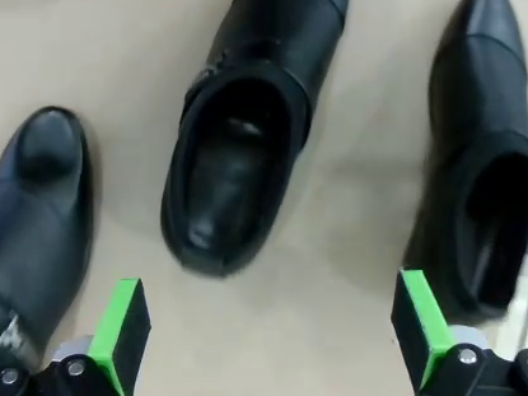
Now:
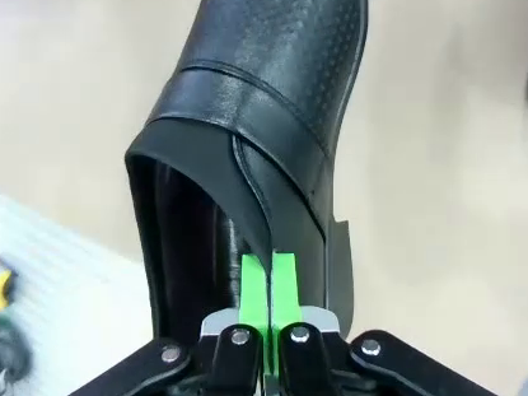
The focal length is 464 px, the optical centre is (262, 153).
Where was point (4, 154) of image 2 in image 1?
out of view
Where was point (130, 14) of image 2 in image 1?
out of view
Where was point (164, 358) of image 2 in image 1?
on the gripper
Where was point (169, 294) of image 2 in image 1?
moved
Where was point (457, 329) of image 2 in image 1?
out of view
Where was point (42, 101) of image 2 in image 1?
out of view
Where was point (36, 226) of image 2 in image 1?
out of view
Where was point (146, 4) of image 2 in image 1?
out of view
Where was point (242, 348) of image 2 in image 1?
on the gripper
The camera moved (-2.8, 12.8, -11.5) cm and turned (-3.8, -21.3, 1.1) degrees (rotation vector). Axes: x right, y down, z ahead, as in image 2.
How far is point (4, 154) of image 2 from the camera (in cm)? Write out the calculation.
Same point in image 1: out of view, so can't triangulate
Depth ≈ 63.5 cm
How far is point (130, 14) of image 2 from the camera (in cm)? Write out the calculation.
Same point in image 1: out of view, so can't triangulate
Depth ≈ 55.7 cm
